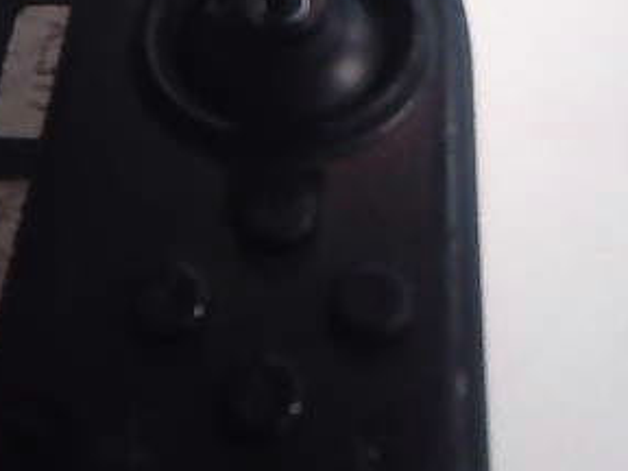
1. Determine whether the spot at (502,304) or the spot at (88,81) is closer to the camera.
spot at (88,81)
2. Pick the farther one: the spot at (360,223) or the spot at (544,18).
spot at (544,18)
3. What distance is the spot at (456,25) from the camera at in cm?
10.4
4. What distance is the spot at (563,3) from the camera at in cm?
15.5
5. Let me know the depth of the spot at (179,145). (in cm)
9.8
